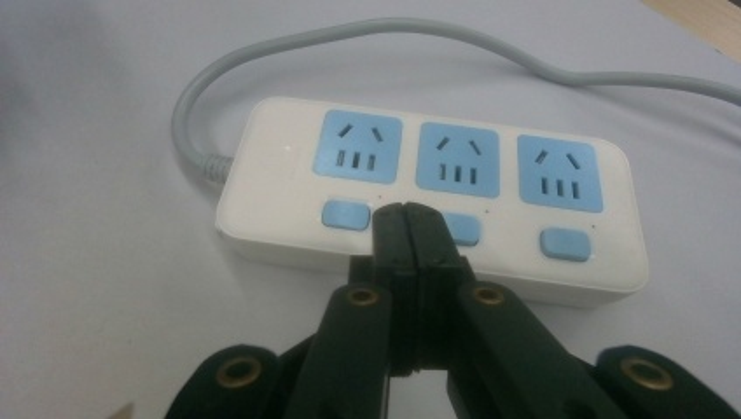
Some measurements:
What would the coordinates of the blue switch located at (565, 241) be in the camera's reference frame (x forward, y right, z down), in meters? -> (0.144, 0.074, 0.012)
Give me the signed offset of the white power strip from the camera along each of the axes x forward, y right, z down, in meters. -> (0.156, 0.065, -0.009)
